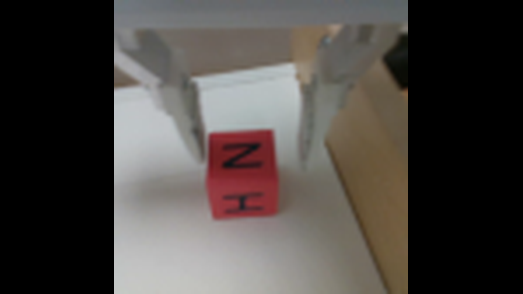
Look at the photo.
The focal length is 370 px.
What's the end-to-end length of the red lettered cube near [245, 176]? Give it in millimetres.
close to 45 mm
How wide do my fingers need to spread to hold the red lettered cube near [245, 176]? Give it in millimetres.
Close to 32 mm.
